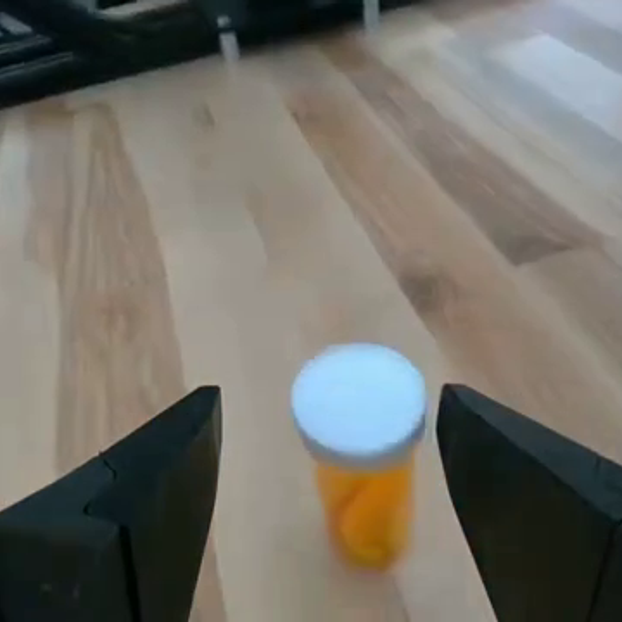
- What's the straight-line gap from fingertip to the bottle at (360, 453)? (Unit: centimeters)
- Around 1.1 centimeters, I'd say.
